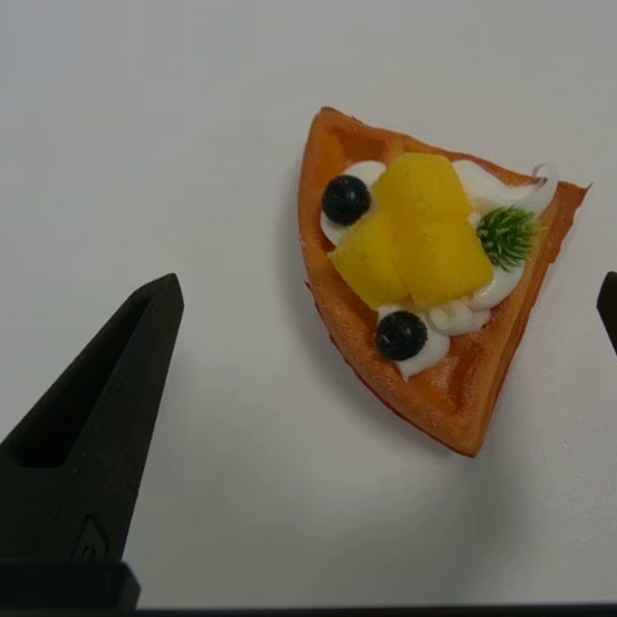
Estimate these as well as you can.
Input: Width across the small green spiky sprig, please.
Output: ~1.6 centimetres
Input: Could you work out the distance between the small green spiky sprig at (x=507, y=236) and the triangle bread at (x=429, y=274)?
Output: ~2.5 centimetres
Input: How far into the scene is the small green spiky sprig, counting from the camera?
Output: ~14.6 centimetres
